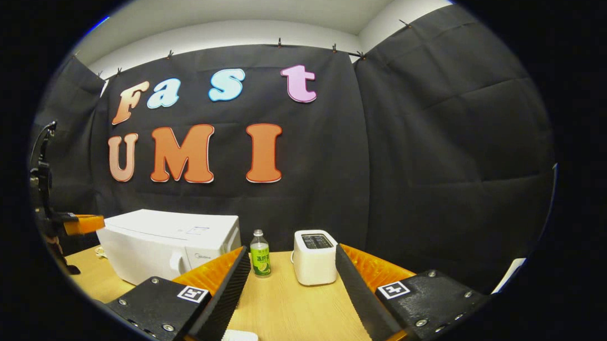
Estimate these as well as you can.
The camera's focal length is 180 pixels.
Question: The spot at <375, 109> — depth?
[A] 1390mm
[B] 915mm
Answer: B

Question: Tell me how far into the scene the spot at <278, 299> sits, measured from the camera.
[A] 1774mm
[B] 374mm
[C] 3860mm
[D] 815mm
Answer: B

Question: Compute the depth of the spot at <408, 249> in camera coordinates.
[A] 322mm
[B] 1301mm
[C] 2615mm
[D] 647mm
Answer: D

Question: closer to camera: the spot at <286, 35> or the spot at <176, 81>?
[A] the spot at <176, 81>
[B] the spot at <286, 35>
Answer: A

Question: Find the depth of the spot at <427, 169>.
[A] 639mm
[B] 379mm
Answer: A

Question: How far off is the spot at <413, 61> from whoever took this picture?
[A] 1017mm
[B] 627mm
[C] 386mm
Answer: B

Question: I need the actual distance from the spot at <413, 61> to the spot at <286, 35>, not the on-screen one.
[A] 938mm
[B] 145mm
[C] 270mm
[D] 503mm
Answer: A

